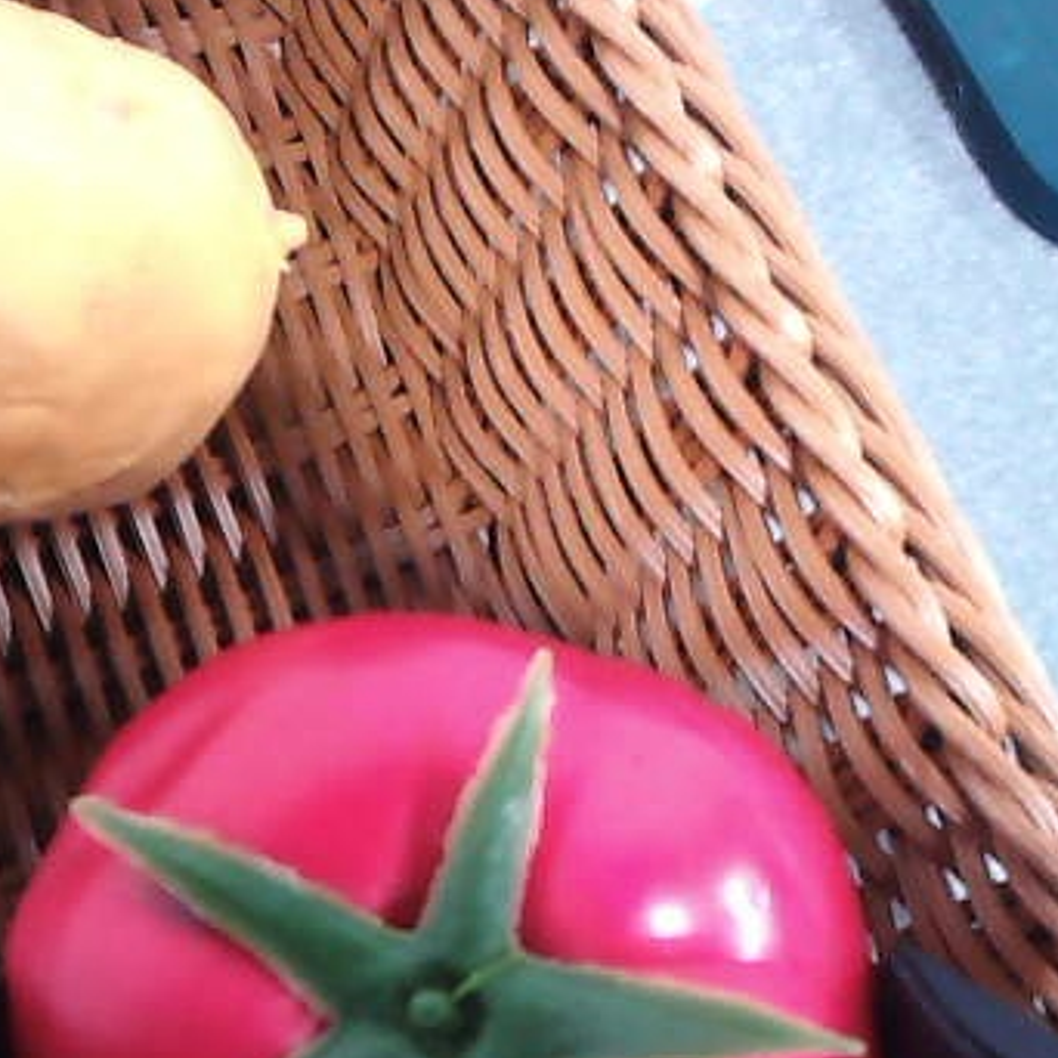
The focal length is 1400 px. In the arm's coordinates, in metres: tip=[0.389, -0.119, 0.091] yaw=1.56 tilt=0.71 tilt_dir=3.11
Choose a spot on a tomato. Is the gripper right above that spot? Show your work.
Tomato: at (459, 997)
Where the gripper would land: (461, 994)
Offset right in the image ~ -0.001 m
Offset up in the image ~ -0.002 m
Image right, in the arm's axes = (cos(yaw), sin(yaw)) = (cos(1.56), sin(1.56)) = (0.011, 1.000)
Image up, in the arm's axes = (-sin(yaw), cos(yaw)) = (-1.000, 0.011)
Move = offset right * image right + offset up * image up = -0.001 * (0.011, 1.000) + (-0.002) * (-1.000, 0.011) = (0.002, -0.001) m
Goal = tip + move = (0.389, -0.119) + (0.002, -0.001) = (0.391, -0.120) m
Distance to move = sqrt(0.002**2 + (-0.001)**2) = 0.002 m
Lined up (within 0.02 m)? 0.002 < 0.02, so yes
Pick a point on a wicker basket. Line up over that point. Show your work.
Wicker basket: at (672, 378)
Where the gripper would land: (461, 994)
Offset right in the image ~ 0.023 m
Offset up in the image ~ 0.066 m
Image right, in the arm's axes = (cos(yaw), sin(yaw)) = (cos(1.56), sin(1.56)) = (0.011, 1.000)
Image up, in the arm's axes = (-sin(yaw), cos(yaw)) = (-1.000, 0.011)
Move = offset right * image right + offset up * image up = 0.023 * (0.011, 1.000) + 0.066 * (-1.000, 0.011) = (-0.066, 0.024) m
Goal = tip + move = (0.389, -0.119) + (-0.066, 0.024) = (0.323, -0.095) m
Distance to move = sqrt((-0.066)**2 + 0.024**2) = 0.070 m
Already lined up (within 0.02 m)? 0.070 >= 0.02, so no
